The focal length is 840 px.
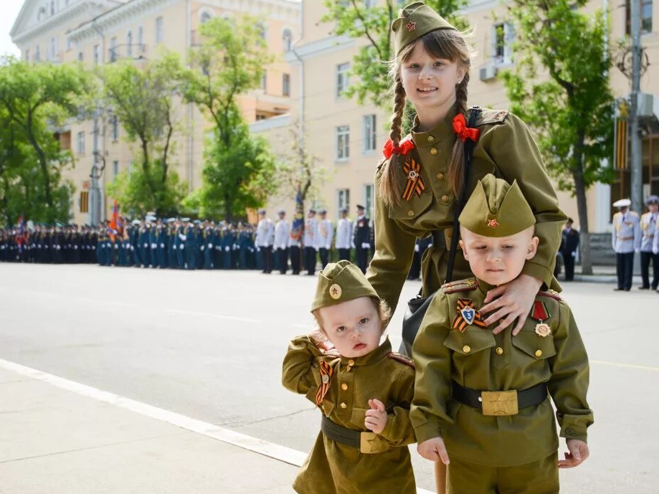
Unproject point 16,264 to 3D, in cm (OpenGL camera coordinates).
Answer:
(-1355, -78, -3692)

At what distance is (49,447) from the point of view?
4.83 meters

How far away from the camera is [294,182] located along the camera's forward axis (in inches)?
1377

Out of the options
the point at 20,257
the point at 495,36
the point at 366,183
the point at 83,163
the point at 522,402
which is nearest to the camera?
the point at 522,402

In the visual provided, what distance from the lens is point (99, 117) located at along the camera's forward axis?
49.6 m

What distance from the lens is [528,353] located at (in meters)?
2.37

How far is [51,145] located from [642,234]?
4339cm

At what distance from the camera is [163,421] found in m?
5.46

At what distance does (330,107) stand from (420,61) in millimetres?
37308

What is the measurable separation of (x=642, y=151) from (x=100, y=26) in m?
40.3

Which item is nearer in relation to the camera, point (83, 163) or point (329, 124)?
point (329, 124)

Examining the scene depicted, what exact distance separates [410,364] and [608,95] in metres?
20.9

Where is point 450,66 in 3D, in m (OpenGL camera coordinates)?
(0.39, 0.59, -2.73)

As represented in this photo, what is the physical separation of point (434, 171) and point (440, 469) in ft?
3.28

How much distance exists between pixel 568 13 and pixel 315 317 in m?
20.7

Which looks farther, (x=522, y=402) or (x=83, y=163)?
(x=83, y=163)

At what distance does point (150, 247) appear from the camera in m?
33.5

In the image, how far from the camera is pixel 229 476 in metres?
4.28

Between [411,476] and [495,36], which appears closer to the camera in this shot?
[411,476]

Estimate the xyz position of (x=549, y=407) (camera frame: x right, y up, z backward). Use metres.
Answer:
(0.65, -0.48, -2.47)

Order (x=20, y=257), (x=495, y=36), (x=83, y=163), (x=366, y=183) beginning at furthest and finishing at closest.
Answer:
1. (x=83, y=163)
2. (x=20, y=257)
3. (x=366, y=183)
4. (x=495, y=36)

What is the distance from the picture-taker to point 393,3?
97.8 feet

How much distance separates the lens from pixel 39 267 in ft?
110
